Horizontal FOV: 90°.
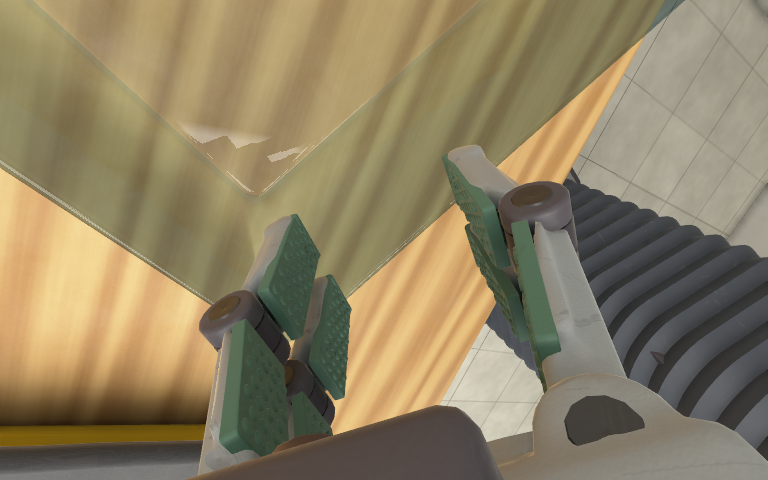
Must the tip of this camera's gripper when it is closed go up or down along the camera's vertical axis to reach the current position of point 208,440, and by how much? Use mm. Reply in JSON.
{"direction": "down", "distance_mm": 30}

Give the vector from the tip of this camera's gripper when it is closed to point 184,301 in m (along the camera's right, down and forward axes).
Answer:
(-0.177, 0.045, 0.196)

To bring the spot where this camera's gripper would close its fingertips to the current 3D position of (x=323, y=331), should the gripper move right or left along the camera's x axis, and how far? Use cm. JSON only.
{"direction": "left", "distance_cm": 2.4}

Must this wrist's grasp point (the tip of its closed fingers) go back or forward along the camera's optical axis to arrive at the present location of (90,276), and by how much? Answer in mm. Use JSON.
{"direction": "forward", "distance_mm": 160}

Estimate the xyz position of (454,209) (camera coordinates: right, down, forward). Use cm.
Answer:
(7.3, -3.2, 39.5)

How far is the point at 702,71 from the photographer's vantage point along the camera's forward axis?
4.815ft

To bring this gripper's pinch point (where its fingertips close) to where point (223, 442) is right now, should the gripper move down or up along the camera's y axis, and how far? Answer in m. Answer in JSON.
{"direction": "down", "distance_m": 0.027}

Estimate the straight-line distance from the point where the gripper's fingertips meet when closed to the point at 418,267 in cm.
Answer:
27.7

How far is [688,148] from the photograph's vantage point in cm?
163.0

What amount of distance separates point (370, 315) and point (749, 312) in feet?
1.632

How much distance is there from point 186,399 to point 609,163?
1621 mm

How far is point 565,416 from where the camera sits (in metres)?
0.046

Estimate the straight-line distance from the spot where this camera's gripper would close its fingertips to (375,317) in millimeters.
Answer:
293

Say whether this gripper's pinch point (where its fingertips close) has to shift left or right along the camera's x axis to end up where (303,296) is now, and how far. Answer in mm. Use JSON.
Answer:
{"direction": "left", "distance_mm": 30}

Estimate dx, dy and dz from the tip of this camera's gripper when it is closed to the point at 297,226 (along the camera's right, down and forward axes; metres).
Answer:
(-0.035, -0.013, 0.003)

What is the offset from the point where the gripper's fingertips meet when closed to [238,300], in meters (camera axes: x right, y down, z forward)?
(-0.042, 0.008, -0.036)

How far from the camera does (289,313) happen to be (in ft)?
0.358

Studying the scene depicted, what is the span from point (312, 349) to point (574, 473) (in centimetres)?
9.4

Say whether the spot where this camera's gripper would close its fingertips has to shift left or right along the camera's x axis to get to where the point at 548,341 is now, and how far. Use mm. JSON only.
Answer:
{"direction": "right", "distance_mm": 21}

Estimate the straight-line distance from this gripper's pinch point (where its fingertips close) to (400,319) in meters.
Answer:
0.308
